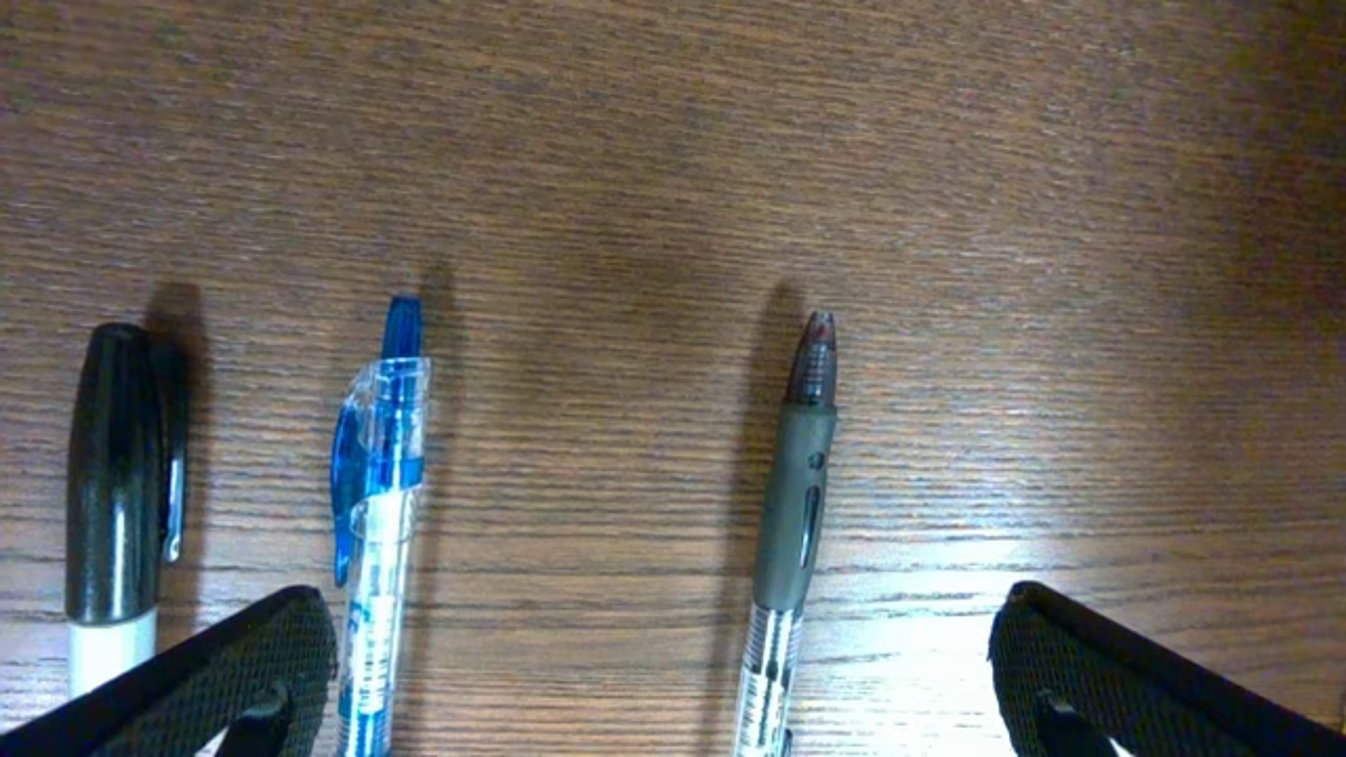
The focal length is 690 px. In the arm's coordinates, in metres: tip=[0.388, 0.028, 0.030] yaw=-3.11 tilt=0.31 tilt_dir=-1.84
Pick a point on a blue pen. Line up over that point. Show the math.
Blue pen: at (381, 427)
Spot straight below the gripper: (650, 518)
Error right in the image ≈ -0.046 m
Error up in the image ≈ 0.021 m
Image right, in the arm's axes = (cos(yaw), sin(yaw)) = (cos(-3.11), sin(-3.11)) = (-1.000, -0.032)
Image up, in the arm's axes = (-sin(yaw), cos(yaw)) = (0.032, -1.000)
Move = error right × image right + error up × image up = -0.046 × (-1.000, -0.032) + 0.021 × (0.032, -1.000) = (0.047, -0.020) m
New position = tip + move = (0.388, 0.028) + (0.047, -0.020) = (0.435, 0.008) m
Length of the move = √(0.047² + (-0.020)²) = 0.051 m
Lined up before the move (within 0.02 m)? 0.051 ≥ 0.02, so no
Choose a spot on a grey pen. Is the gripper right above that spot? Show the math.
Grey pen: at (796, 486)
Spot straight below the gripper: (650, 518)
Error right in the image ≈ 0.026 m
Error up in the image ≈ 0.009 m
Image right, in the arm's axes = (cos(yaw), sin(yaw)) = (cos(-3.11), sin(-3.11)) = (-1.000, -0.032)
Image up, in the arm's axes = (-sin(yaw), cos(yaw)) = (0.032, -1.000)
Move = error right × image right + error up × image up = 0.026 × (-1.000, -0.032) + 0.009 × (0.032, -1.000) = (-0.026, -0.010) m
New position = tip + move = (0.388, 0.028) + (-0.026, -0.010) = (0.362, 0.018) m
Length of the move = √((-0.026)² + (-0.010)²) = 0.028 m
Lined up (within 0.02 m)? 0.028 ≥ 0.02, so no
